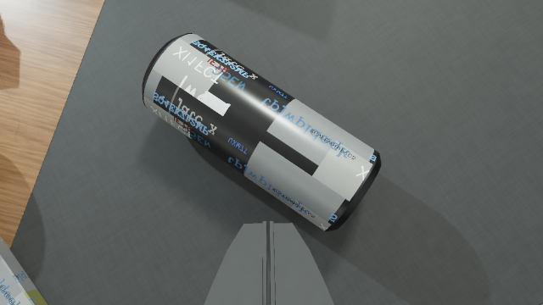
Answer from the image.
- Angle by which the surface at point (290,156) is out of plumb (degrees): 75 deg
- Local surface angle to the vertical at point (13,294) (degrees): 90 deg
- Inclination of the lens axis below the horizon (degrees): 78 deg
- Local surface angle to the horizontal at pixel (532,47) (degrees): 0 deg
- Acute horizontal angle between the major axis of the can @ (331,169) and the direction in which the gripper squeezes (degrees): 35 deg
